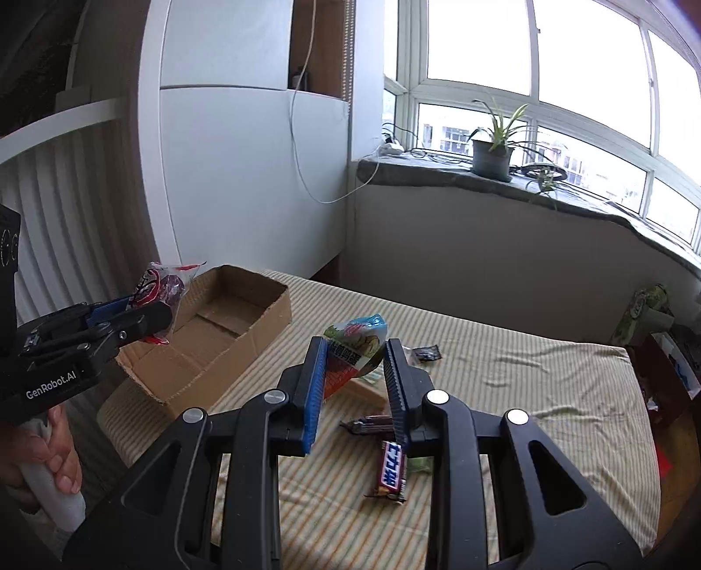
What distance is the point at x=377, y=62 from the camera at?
About 30.6 inches.
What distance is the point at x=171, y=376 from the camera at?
About 11.5 inches.
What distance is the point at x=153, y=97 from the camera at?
About 8.9 inches.
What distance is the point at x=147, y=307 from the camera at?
About 4.4 inches.
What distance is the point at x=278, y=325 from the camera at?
About 15.0 inches.
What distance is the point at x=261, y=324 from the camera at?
About 13.2 inches.
